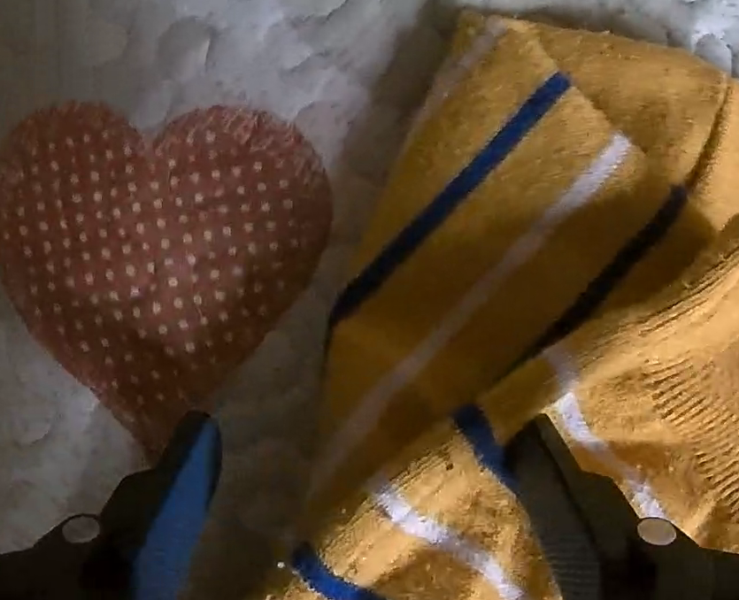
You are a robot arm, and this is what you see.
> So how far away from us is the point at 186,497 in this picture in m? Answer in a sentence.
The point at 186,497 lies at roughly 0.092 metres from the camera.
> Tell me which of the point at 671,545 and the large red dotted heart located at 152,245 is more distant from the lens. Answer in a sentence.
Of the point at 671,545 and the large red dotted heart located at 152,245, the one sitting further away is the large red dotted heart located at 152,245.
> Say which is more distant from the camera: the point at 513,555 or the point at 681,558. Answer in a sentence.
When the point at 513,555 and the point at 681,558 are compared by camera distance, the farther is the point at 513,555.
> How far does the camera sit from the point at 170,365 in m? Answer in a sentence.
The point at 170,365 is at a depth of 0.127 metres.
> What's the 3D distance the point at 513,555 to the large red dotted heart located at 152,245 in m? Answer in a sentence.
The large red dotted heart located at 152,245 lies at a distance from the point at 513,555 of about 0.110 metres.
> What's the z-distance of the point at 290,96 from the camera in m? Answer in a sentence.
The depth at the point at 290,96 is 0.132 metres.
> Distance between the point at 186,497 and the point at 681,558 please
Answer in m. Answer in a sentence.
The distance of the point at 186,497 from the point at 681,558 is about 0.083 metres.
